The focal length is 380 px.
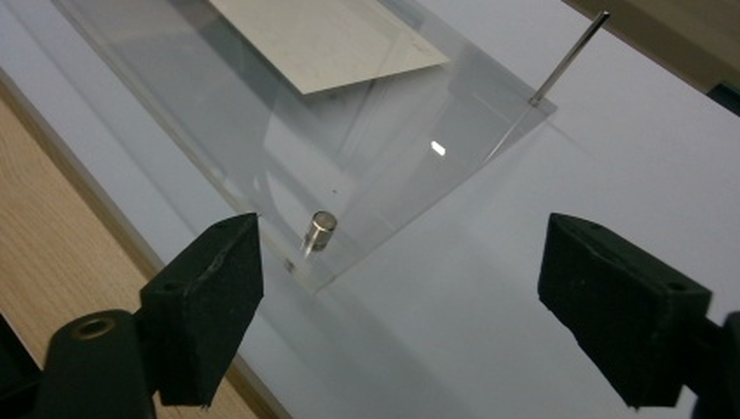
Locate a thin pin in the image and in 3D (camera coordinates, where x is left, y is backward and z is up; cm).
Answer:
(568, 58), at (-13.2, -24.8, 10.0)

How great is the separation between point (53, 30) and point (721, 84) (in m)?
1.551

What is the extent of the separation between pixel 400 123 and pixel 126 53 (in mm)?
146

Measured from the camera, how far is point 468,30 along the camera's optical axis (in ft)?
1.043

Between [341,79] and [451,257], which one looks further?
[341,79]

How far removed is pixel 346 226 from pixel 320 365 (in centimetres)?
5.9

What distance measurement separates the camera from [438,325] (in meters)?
0.153

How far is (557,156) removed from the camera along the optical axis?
0.245 metres

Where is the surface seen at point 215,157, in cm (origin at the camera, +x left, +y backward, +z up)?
(6.8, -16.9, 2.3)

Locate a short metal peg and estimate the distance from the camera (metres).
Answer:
(320,231), 0.150 metres

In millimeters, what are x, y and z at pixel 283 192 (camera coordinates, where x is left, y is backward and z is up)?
(38, -168, 8)

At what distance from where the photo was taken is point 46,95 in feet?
0.545

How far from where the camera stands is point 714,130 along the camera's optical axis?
349 mm

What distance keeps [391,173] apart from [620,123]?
225 millimetres

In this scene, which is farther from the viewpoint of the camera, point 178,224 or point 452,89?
point 452,89

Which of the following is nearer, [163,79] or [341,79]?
[163,79]

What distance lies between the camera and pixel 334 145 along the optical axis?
192mm

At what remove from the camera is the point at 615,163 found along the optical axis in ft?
0.859

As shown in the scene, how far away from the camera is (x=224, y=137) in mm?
176
